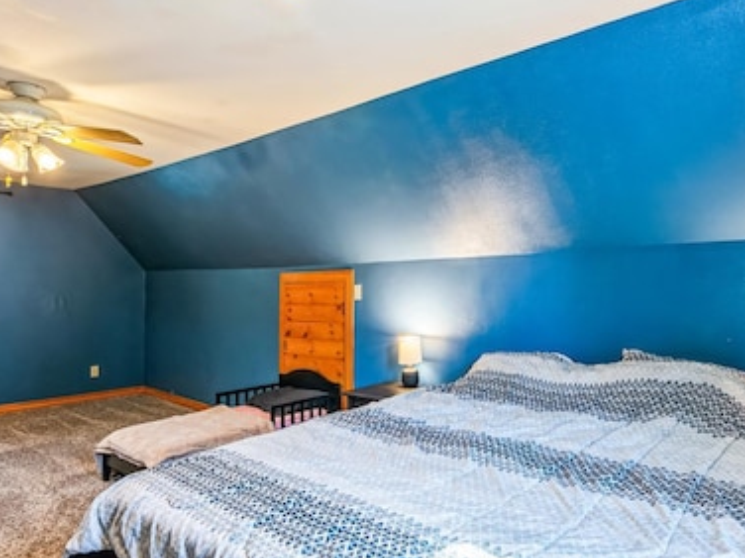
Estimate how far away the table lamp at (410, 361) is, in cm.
371.5
